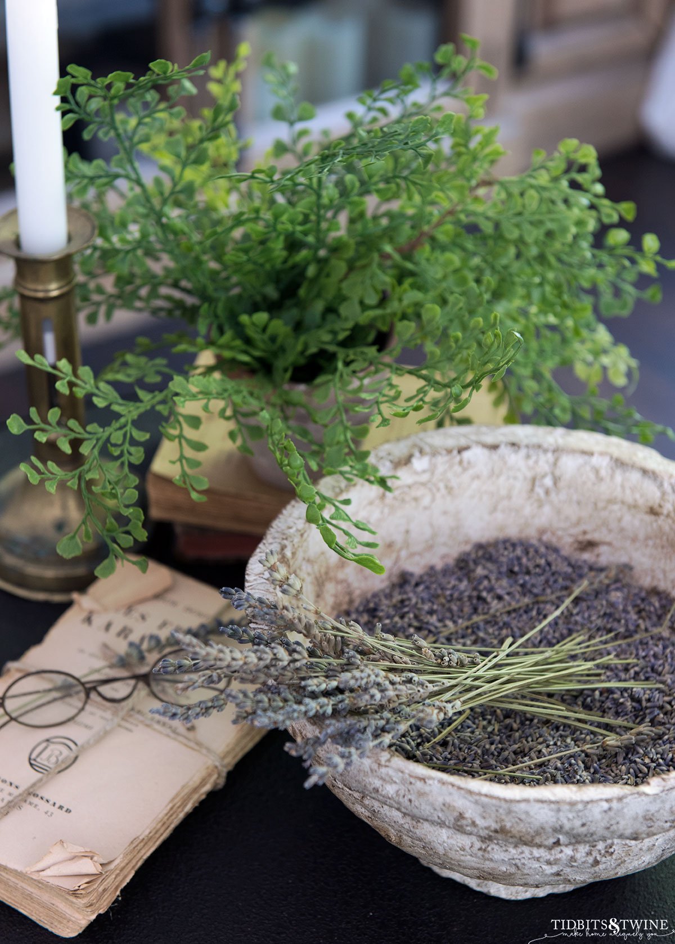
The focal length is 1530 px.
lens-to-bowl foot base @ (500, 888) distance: 76 centimetres
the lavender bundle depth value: 68 centimetres
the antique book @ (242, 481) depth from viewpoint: 94 centimetres
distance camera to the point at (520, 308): 88 centimetres
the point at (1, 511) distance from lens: 94 centimetres
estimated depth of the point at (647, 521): 85 centimetres
